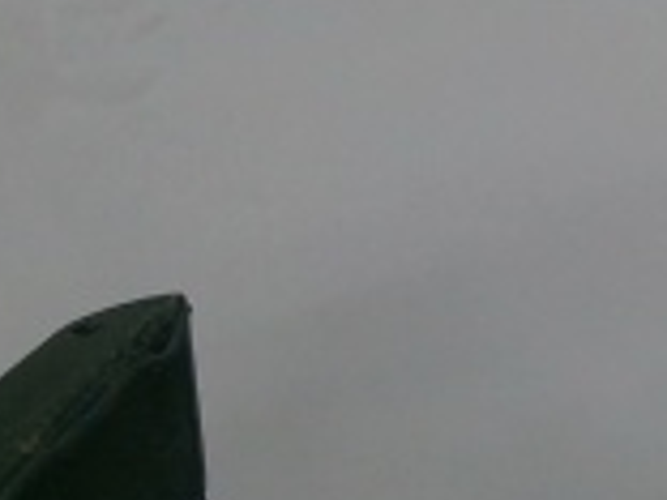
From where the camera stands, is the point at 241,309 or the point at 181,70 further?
the point at 181,70

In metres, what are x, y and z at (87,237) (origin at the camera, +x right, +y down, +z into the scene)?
(-0.050, -0.002, 0.206)

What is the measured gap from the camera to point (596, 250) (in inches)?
6.86

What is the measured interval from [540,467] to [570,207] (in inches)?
2.28

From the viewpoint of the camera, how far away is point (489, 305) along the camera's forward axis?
0.563ft

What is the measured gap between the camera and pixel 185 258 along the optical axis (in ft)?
0.641

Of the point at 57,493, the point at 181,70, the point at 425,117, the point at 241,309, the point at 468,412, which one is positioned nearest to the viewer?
the point at 57,493

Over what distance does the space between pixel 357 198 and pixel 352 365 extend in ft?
0.135

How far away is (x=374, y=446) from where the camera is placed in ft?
0.518

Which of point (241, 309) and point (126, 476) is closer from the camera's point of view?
point (126, 476)

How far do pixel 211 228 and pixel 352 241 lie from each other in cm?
3.1

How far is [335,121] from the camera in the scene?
0.213 m

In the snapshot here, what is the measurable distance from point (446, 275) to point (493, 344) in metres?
0.019

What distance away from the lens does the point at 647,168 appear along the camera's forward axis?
0.606 ft

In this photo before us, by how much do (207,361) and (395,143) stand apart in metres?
0.063

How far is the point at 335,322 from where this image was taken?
177 mm

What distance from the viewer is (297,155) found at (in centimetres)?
20.9

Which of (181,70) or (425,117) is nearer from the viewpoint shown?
(425,117)

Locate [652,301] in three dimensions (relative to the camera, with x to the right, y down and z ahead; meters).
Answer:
(0.059, 0.009, 0.164)

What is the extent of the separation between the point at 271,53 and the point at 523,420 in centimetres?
12.0

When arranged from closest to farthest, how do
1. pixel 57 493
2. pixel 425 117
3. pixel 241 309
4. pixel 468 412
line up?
pixel 57 493 < pixel 468 412 < pixel 241 309 < pixel 425 117

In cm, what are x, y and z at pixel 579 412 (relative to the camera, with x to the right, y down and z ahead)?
(4.2, 2.8, 15.3)

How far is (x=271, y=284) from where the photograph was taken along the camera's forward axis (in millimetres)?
186
